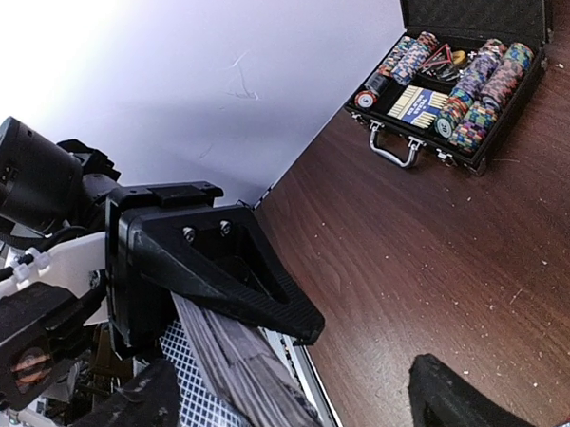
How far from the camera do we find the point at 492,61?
33.5cm

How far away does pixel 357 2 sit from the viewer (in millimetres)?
567

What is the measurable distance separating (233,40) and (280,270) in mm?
562

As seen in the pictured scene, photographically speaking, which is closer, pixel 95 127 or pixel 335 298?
pixel 335 298

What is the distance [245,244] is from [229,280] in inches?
1.36

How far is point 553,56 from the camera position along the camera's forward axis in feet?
0.977

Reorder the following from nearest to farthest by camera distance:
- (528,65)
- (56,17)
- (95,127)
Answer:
(528,65)
(56,17)
(95,127)

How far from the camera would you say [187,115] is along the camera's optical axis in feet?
2.035

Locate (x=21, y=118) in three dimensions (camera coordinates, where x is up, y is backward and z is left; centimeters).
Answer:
(19.7, -50.3, 56.0)

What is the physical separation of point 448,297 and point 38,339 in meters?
0.347

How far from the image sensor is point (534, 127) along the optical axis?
0.298 metres

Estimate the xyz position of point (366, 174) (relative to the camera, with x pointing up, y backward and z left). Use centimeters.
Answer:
(6.1, -49.1, -12.7)

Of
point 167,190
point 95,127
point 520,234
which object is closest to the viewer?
point 167,190

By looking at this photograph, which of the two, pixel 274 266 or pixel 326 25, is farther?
pixel 326 25

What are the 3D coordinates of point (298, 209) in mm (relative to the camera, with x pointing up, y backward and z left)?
(8, -579, -25)

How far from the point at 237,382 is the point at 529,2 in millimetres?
501

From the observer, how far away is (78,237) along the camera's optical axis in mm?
135

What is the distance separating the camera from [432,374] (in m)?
0.070

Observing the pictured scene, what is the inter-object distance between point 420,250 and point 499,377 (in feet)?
0.581

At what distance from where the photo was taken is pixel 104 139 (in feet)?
1.949

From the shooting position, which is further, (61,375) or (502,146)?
(502,146)

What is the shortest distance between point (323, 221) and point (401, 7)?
43.1cm

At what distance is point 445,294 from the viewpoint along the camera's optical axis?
31.3 cm
